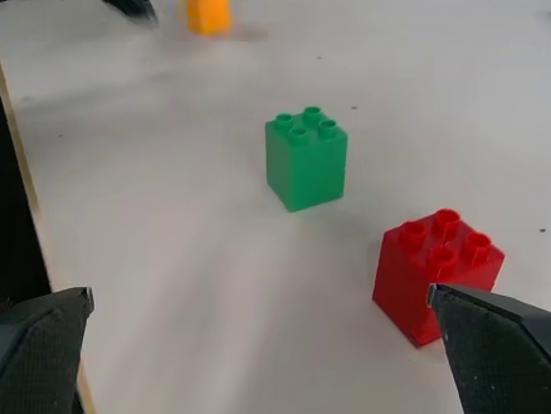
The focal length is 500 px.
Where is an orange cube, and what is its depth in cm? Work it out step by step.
Position in the image: (206, 3)
Edges: (187, 7), (228, 0)
Size in pixels = sqrt((228 - 187)^2 + (7 - 0)^2) = 42 px
Actual size: about 3.7 cm
Distance = focal length * actual size / size in pixels = 500 * 3.7 / 42 = 44.0 cm
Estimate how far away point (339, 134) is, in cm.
24.4
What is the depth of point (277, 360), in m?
0.193
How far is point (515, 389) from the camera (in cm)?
7.5
